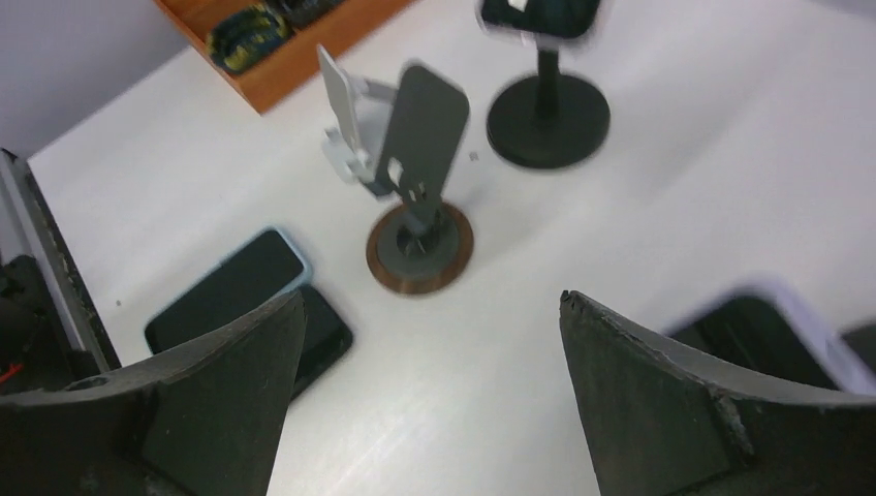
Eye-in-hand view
**Give the coordinates of the phone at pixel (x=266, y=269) relative to where the fingertips meet when the gripper is closed, in mm, camera axes x right, y down, z forward.**
-148, 1, 244

